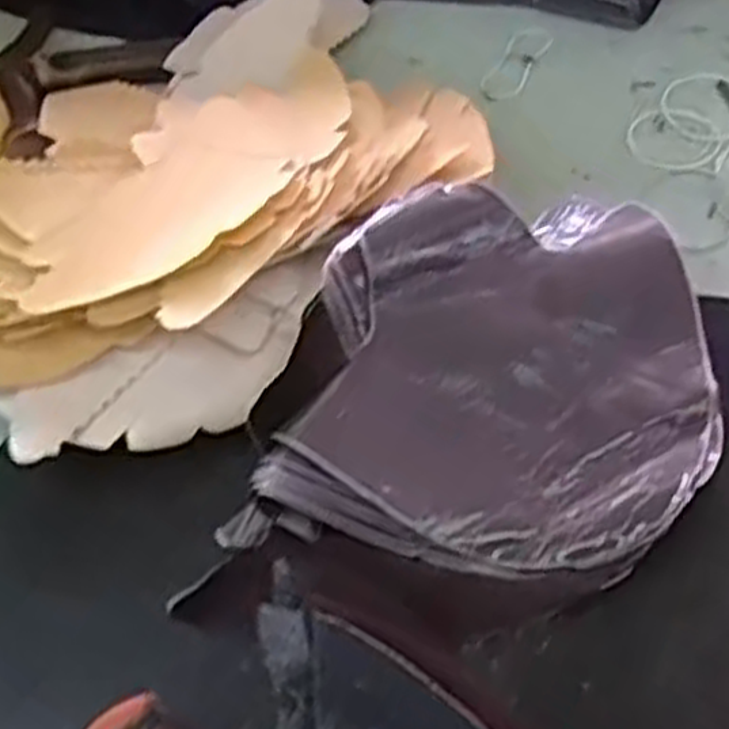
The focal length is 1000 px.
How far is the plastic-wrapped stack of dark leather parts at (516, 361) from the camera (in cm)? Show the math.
Edges: (259, 460), (720, 460)
Actual size ≈ 18.3 cm
Size in the image = 720 - 259 = 461 px
Distance from the camera = focal length × actual size / size in the image = 1000 × 18.3 / 461 = 39.7 cm
